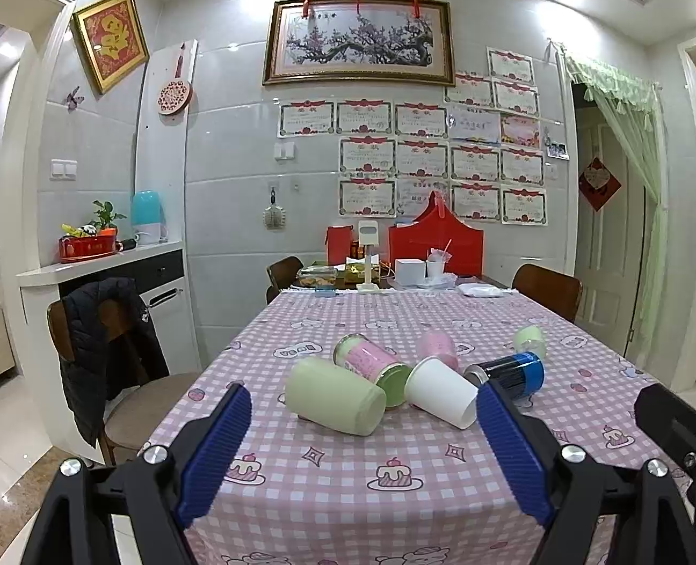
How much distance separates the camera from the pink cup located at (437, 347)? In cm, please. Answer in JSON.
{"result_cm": 50}
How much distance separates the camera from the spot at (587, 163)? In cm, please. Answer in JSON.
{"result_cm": 200}
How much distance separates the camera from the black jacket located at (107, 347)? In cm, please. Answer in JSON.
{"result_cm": 86}
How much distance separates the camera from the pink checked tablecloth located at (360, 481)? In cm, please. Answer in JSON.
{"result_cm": 29}
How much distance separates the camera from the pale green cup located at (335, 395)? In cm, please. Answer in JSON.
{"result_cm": 35}
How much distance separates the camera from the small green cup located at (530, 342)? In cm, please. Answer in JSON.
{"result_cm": 52}
